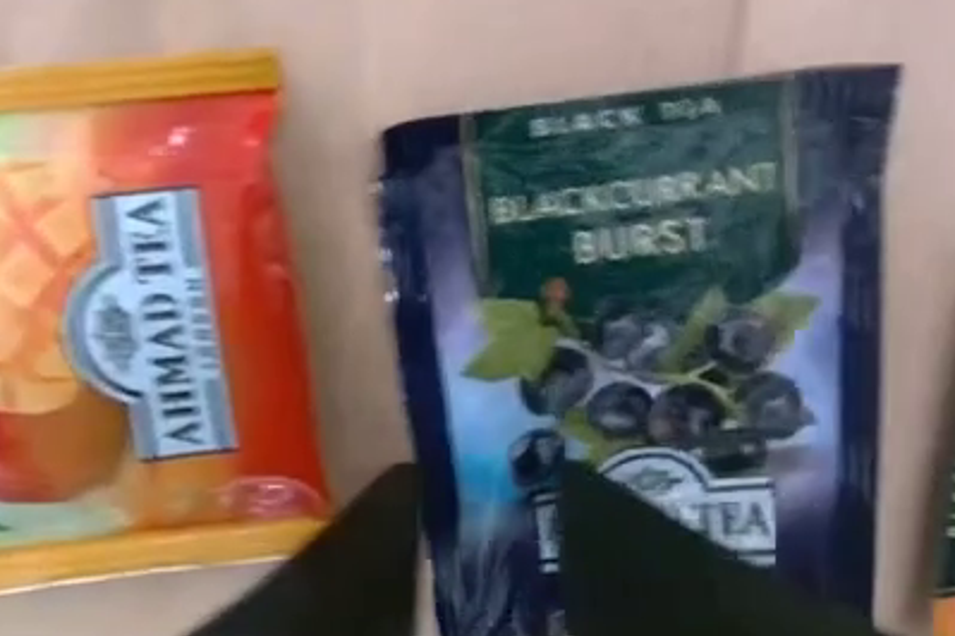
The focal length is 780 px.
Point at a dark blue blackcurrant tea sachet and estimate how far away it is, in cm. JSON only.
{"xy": [633, 235], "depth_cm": 9.3}
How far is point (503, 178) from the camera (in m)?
0.09
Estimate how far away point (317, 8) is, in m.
0.09
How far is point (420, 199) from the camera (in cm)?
9.0
